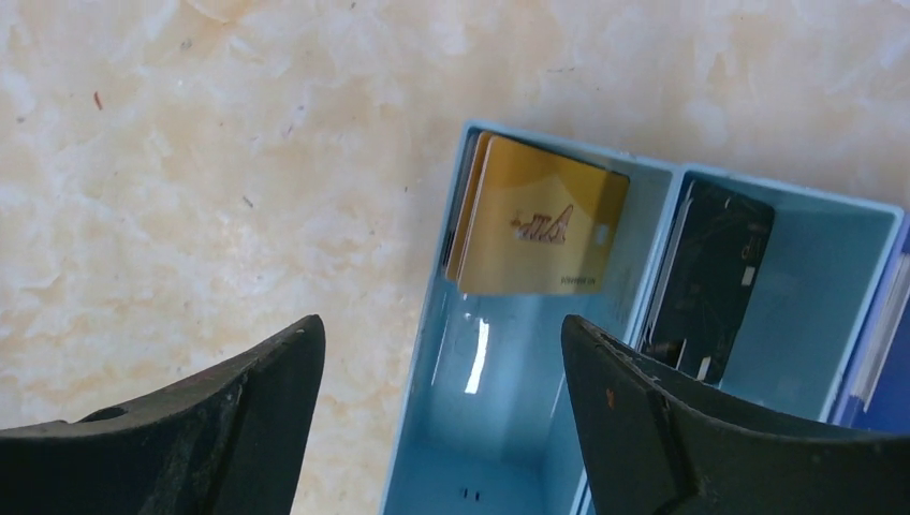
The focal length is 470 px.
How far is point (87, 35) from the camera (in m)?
0.23
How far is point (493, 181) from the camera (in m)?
0.16
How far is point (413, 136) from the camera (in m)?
0.23
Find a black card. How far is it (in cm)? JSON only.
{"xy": [721, 230], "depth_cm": 18.9}
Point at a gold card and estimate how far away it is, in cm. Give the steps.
Position in the image: (547, 204)
Endpoints: (524, 293), (561, 155)
Span in the image = √((561 - 524)² + (293 - 155)²) = 143 px
Real span ≈ 5.6 cm
Distance = focal length · real span / span in the image = 470 · 5.6 / 143 = 18.4 cm
